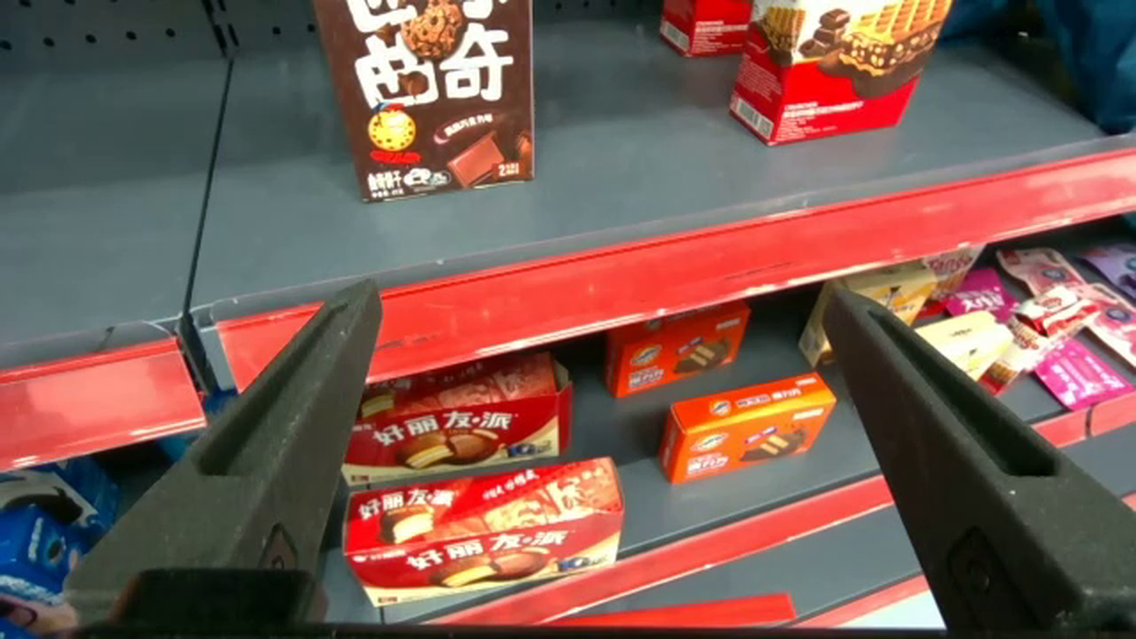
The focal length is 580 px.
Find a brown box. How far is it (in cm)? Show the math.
Location: (428, 55)
Edges: (339, 100), (531, 97)
Size in the image = √((531 - 339)² + (100 - 97)²) = 192 px
Physical size ≈ 8.9 cm
Depth = focal length × physical size / size in the image = 580 × 8.9 / 192 = 26.9 cm
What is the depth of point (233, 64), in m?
0.42
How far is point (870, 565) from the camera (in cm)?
67.5
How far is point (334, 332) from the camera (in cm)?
10.5
